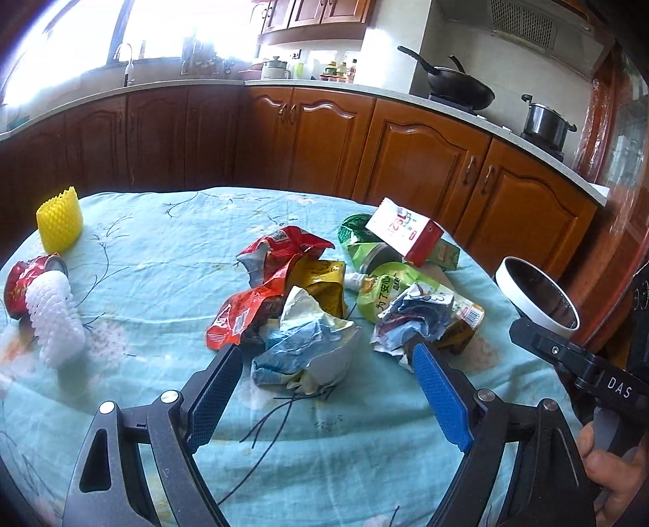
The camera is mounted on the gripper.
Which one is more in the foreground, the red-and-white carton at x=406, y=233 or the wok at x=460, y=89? The red-and-white carton
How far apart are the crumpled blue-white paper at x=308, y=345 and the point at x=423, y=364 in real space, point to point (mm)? Roughly 77mm
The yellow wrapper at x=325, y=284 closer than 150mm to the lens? No
